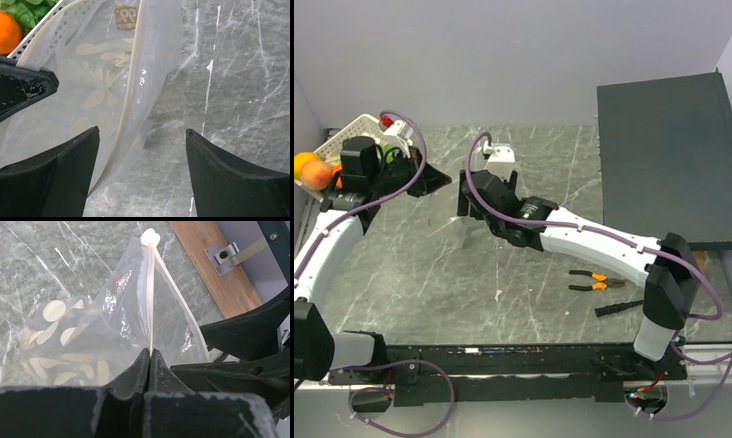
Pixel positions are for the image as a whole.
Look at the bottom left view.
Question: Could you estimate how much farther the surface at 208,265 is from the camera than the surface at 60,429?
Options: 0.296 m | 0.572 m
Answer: 0.572 m

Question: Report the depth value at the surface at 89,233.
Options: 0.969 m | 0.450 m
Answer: 0.450 m

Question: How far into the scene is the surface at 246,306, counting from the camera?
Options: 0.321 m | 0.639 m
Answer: 0.639 m

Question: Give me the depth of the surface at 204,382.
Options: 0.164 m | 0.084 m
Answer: 0.164 m

